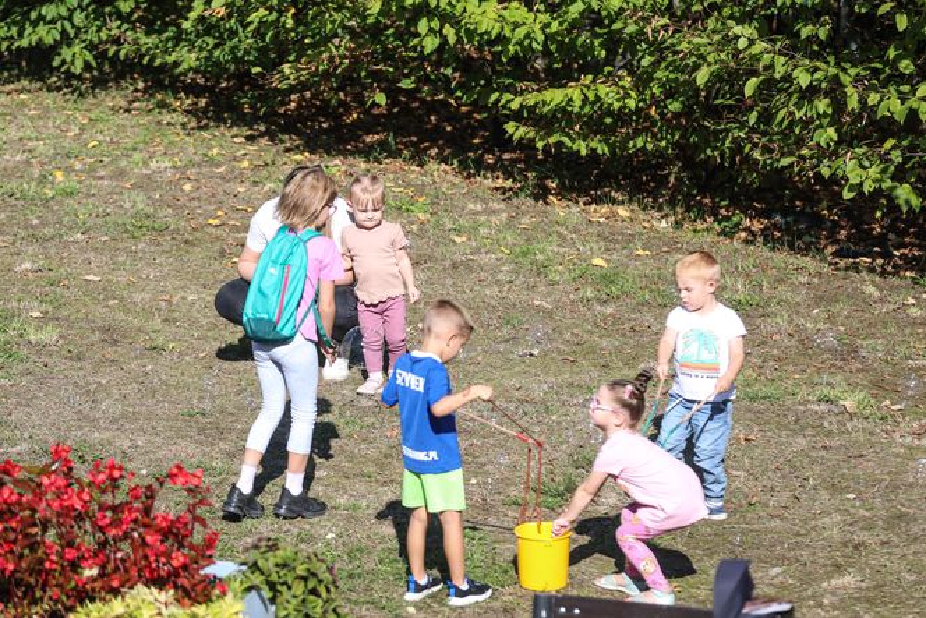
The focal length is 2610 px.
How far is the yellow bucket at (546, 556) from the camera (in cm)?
1185.9
